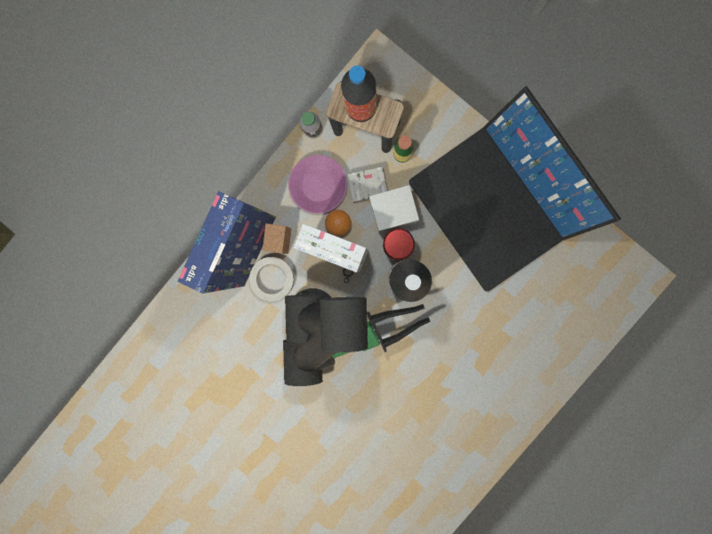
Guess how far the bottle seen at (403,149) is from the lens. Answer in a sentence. That's 1.22 metres.
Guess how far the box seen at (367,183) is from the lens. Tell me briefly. About 1.32 metres from the camera.
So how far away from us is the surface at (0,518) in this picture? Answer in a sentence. That's 1.40 metres.
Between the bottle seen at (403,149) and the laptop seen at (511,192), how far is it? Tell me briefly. Approximately 0.31 metres.
